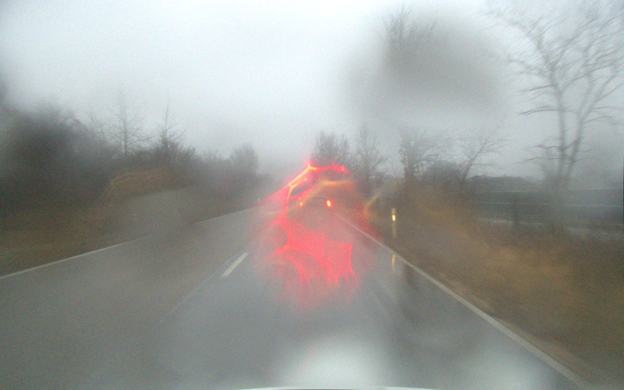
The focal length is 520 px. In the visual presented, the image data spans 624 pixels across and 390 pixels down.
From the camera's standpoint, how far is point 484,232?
774 inches

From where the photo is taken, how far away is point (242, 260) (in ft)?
39.7

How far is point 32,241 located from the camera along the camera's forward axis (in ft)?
52.6

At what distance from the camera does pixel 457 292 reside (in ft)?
28.8

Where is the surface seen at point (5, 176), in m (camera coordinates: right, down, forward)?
(-10.37, -0.48, 17.45)

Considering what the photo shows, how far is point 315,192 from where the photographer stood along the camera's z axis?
21180 mm

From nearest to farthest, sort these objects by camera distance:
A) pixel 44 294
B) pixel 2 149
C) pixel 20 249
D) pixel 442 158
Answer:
1. pixel 44 294
2. pixel 20 249
3. pixel 2 149
4. pixel 442 158

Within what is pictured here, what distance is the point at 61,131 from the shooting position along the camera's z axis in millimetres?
23239

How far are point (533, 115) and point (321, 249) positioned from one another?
9341mm

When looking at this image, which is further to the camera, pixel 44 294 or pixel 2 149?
pixel 2 149

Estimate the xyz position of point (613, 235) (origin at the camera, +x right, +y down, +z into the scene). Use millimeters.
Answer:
(6415, 907, 11374)

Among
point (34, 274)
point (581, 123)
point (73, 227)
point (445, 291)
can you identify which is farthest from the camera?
point (73, 227)

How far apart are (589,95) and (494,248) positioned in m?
5.44

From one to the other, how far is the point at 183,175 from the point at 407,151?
22.5 m

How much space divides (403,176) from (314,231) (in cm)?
920

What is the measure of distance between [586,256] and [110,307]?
9.74 metres

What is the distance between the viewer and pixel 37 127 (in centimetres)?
2036

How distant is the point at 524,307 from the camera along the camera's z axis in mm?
7394

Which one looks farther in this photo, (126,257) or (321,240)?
(321,240)

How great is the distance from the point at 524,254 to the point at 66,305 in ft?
40.0

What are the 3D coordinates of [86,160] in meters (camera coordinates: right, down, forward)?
(-10.88, -1.41, 24.78)

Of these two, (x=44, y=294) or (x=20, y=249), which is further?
(x=20, y=249)

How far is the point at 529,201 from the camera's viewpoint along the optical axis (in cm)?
1654
